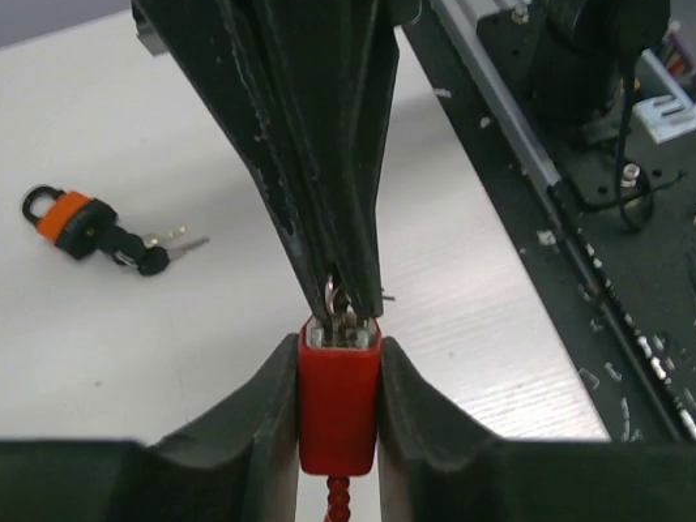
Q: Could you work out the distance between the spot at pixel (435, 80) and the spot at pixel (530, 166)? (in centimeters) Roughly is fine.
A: 12 centimeters.
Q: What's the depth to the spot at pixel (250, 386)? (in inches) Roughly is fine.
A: 4 inches.
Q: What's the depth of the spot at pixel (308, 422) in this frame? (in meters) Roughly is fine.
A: 0.11 meters.
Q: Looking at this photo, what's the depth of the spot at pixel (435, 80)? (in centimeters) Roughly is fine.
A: 44 centimeters.
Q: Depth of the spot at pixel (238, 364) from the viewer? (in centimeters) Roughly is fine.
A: 33 centimeters.
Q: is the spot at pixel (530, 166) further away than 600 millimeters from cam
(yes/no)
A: No.
